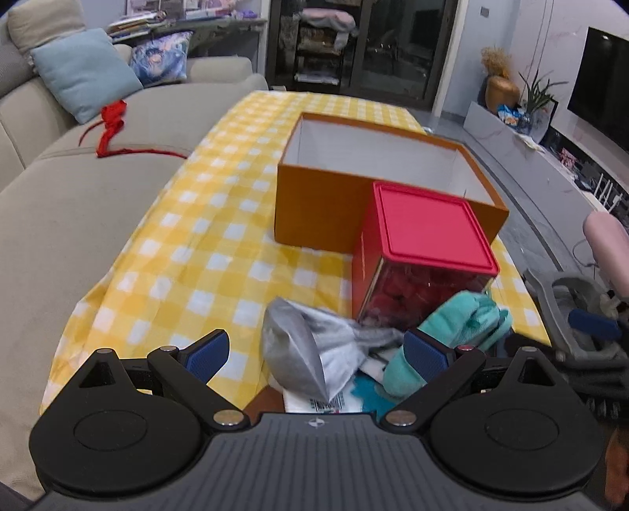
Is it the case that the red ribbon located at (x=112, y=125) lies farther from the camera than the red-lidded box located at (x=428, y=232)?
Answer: Yes
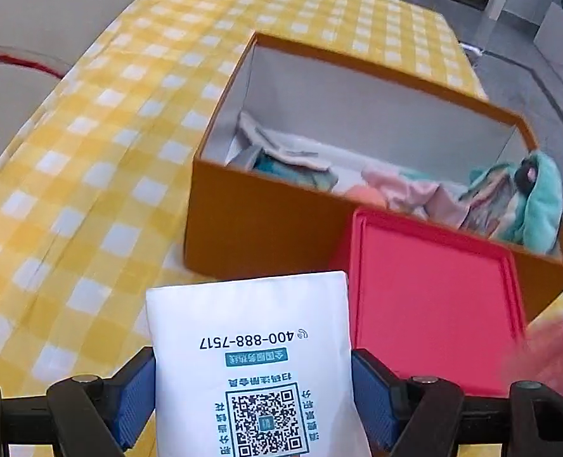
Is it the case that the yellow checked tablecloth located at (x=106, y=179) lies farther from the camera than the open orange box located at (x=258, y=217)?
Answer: Yes
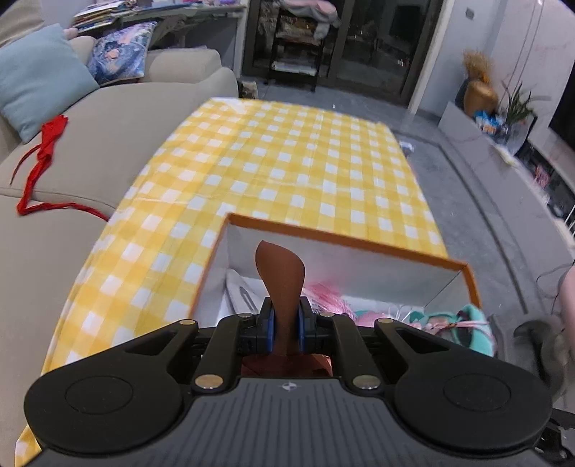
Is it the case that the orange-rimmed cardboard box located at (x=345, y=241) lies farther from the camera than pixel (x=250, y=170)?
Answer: No
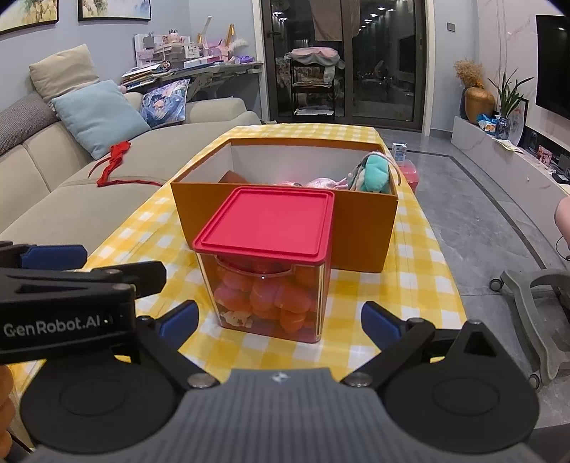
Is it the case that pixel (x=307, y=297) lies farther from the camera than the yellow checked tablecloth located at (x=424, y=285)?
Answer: No
